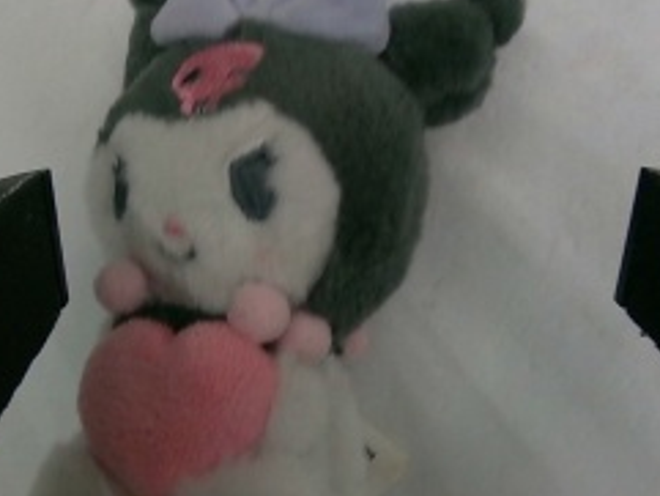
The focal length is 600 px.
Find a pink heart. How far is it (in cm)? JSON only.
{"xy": [176, 390], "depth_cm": 7.8}
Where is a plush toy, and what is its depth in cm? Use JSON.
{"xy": [258, 179], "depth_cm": 9.2}
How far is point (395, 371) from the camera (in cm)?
12.6
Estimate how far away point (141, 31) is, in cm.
13.8
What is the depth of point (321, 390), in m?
0.089
